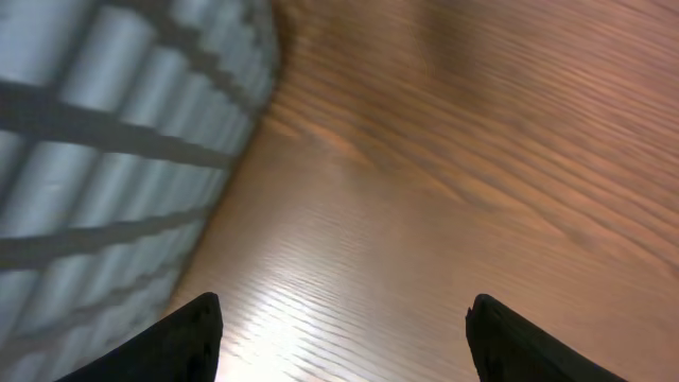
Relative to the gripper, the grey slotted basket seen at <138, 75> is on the left.
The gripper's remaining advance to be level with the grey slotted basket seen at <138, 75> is 34 millimeters.
